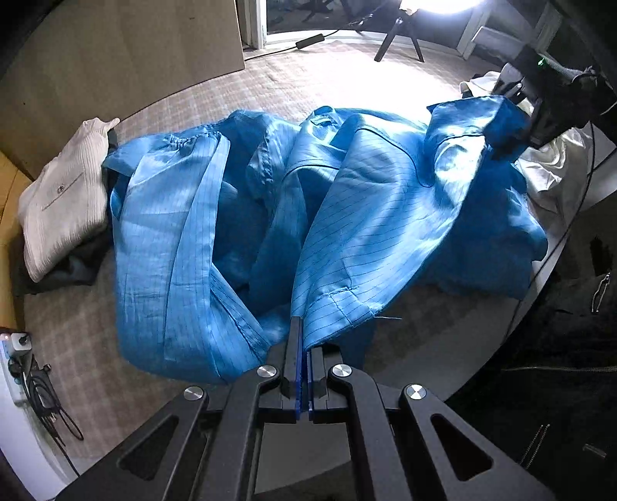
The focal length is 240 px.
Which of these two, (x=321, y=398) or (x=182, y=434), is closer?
(x=182, y=434)

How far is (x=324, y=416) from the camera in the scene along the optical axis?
0.068m

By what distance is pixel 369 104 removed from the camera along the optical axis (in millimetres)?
514

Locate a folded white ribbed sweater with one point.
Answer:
[62, 197]

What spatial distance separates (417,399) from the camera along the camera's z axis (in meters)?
0.062

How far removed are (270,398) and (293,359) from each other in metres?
0.020

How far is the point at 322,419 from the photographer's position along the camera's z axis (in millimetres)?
69

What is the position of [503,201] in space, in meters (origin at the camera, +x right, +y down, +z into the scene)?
(0.211, -0.061, 0.178)

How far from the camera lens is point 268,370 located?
0.080 m

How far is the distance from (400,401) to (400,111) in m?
0.682

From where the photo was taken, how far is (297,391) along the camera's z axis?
7.5 cm

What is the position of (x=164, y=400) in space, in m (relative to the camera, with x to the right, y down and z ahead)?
(-0.225, 0.229, 0.283)

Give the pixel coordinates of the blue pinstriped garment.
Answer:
(347, 216)

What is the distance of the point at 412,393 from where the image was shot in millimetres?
65

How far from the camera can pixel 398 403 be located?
66 mm

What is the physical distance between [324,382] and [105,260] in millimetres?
412

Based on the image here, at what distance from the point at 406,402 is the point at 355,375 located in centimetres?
2.2
